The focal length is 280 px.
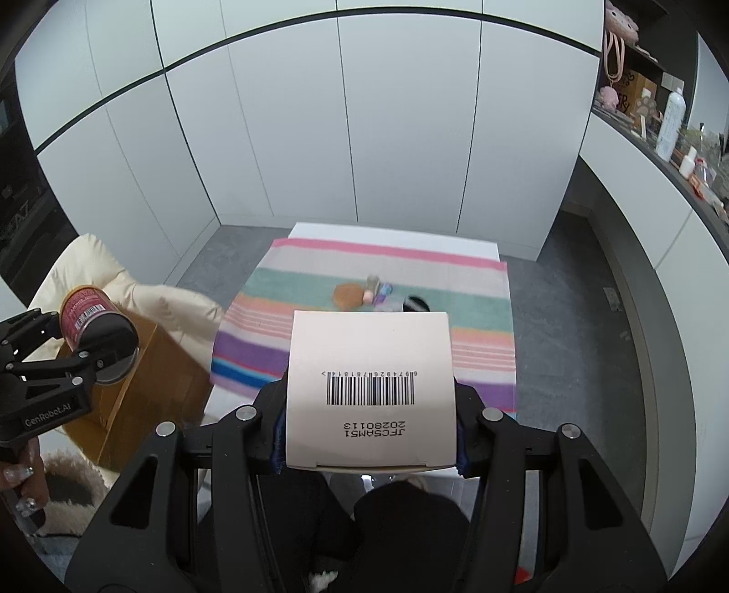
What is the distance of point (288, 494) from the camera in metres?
0.291

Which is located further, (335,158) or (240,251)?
(240,251)

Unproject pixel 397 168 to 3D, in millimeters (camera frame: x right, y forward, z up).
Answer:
(128, 1062, 483)

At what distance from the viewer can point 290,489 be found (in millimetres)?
299

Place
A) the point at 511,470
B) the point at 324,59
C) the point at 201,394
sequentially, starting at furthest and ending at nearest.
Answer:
the point at 324,59 > the point at 201,394 > the point at 511,470

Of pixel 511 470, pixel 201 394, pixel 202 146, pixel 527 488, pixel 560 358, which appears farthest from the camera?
pixel 202 146

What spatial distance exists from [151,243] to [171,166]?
1.324ft

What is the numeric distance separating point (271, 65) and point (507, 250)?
1323mm

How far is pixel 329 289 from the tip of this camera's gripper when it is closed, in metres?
0.483

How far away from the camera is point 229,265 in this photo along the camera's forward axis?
133.4 centimetres

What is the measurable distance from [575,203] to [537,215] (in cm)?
78.7

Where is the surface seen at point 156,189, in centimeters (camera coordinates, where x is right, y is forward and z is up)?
(-101.5, 101.4, 47.5)

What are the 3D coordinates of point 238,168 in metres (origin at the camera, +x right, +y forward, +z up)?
(-0.638, 1.211, 0.599)

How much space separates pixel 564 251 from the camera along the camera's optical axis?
125.8 cm

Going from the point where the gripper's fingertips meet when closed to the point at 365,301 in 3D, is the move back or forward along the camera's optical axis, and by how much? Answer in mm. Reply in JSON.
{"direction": "forward", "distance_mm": 436}

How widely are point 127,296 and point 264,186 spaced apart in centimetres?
90.9

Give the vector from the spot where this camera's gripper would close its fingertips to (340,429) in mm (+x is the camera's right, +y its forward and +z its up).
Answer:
(-8, -56, -4)

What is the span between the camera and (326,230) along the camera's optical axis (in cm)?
73.0

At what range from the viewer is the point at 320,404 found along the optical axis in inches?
2.99

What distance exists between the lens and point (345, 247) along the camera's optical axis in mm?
686

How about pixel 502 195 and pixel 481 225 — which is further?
pixel 481 225

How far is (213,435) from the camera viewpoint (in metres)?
0.062

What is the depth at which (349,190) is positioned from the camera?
1.199 m

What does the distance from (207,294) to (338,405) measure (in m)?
1.379

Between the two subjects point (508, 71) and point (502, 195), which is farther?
point (502, 195)

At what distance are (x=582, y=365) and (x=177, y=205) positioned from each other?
2.043 metres

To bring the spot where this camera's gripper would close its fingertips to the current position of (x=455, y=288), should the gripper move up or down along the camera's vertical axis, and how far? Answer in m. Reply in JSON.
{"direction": "up", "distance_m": 0.035}
